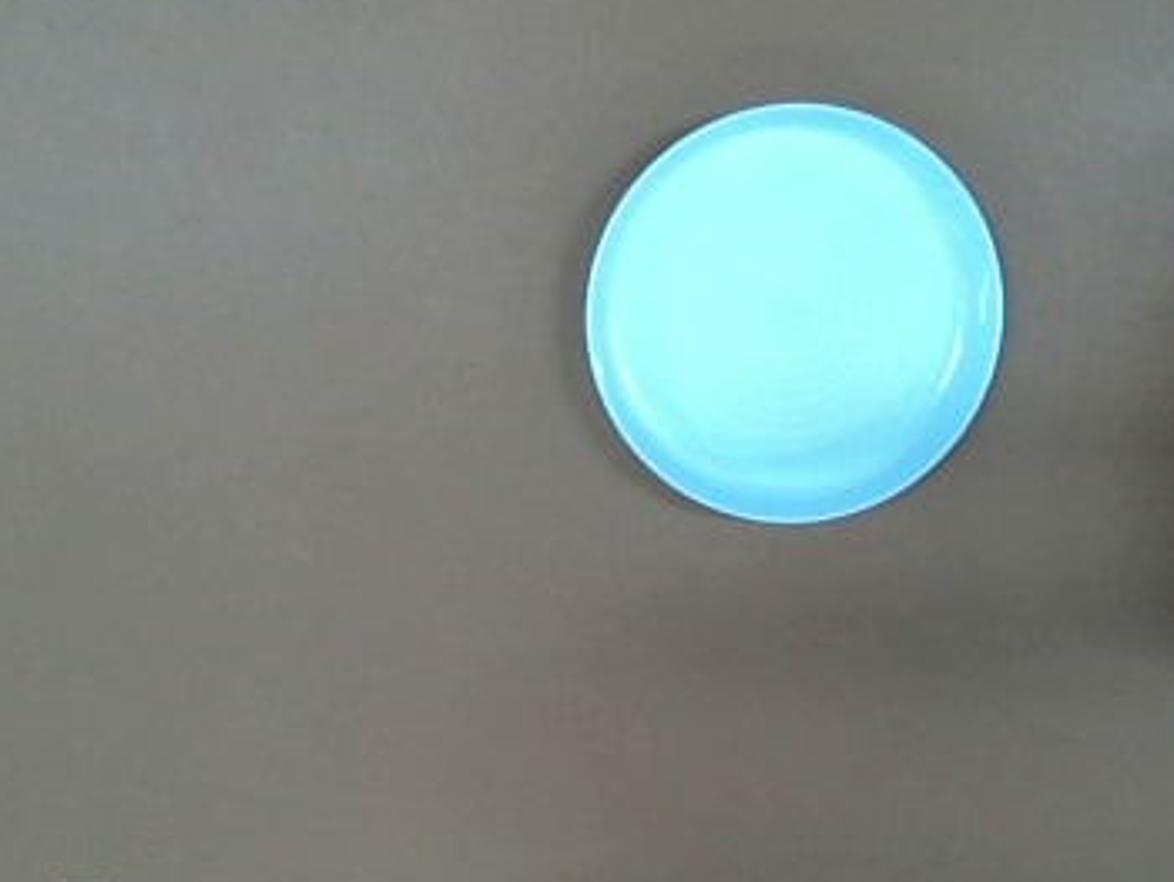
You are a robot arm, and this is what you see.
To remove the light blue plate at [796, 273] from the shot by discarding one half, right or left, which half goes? Right.
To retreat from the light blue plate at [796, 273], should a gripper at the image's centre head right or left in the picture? Left.
